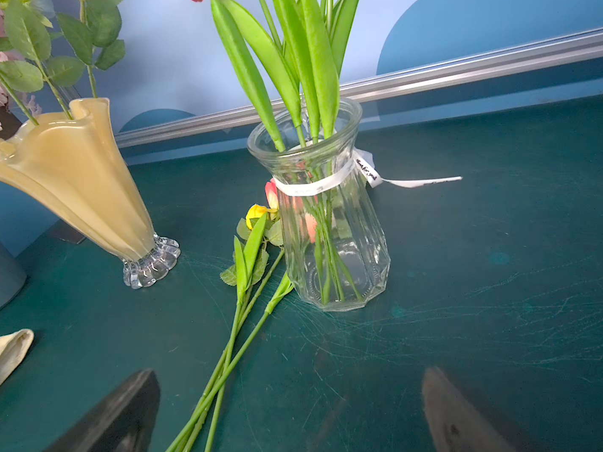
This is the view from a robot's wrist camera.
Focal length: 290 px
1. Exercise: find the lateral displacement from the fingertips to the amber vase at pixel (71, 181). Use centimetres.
Centering the tool tip on the amber vase at pixel (71, 181) calls for a sideways translation of 24.2 centimetres left.
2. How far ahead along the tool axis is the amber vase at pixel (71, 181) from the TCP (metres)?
The forward distance from the fingertips along the tool axis to the amber vase at pixel (71, 181) is 0.245 metres.
